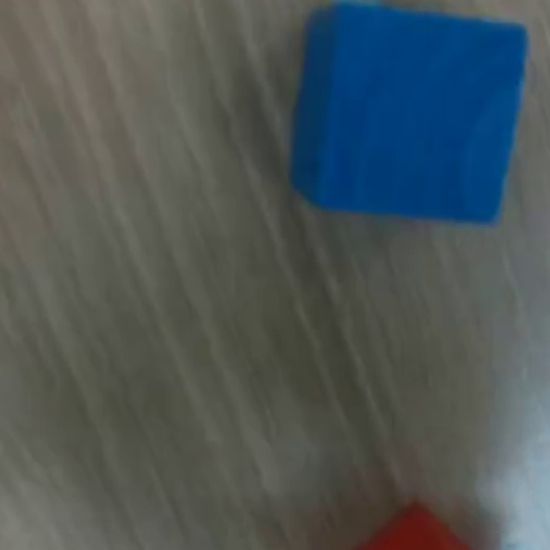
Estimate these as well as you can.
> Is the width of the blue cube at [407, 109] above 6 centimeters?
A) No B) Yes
A
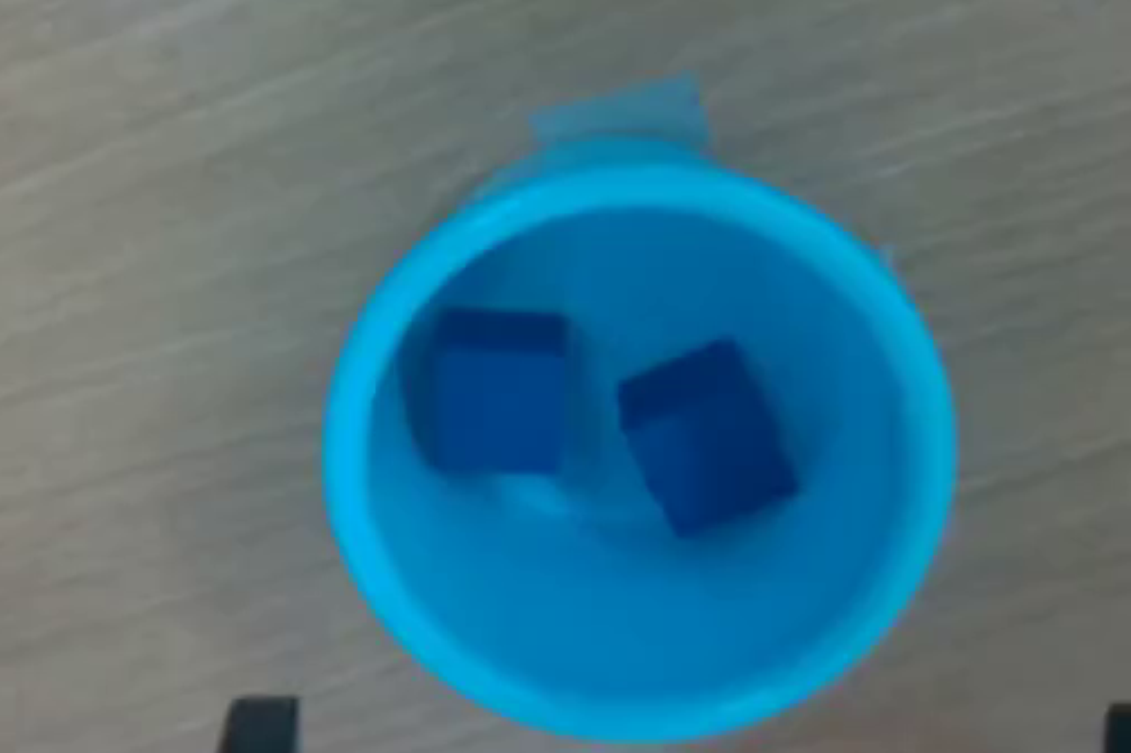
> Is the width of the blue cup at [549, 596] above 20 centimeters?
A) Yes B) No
B
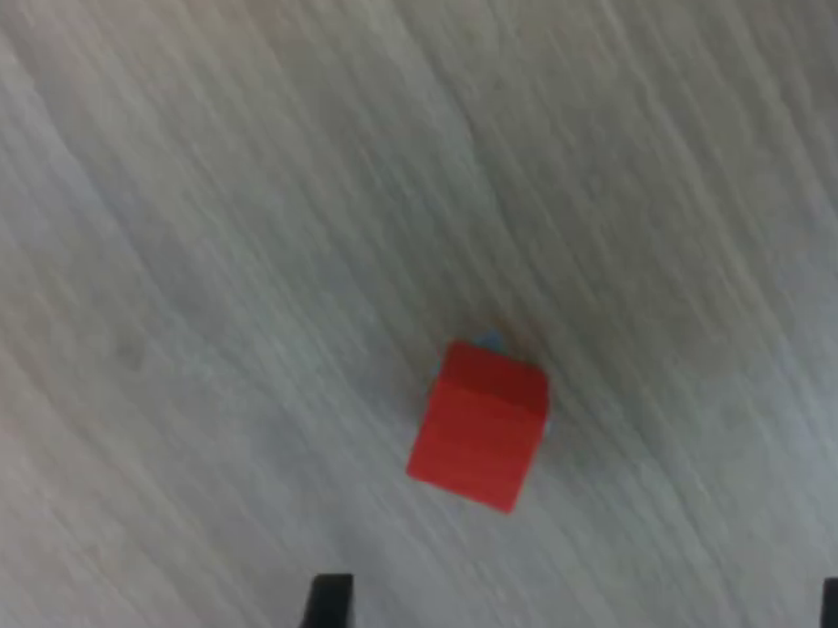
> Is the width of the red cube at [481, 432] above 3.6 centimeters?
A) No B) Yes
A
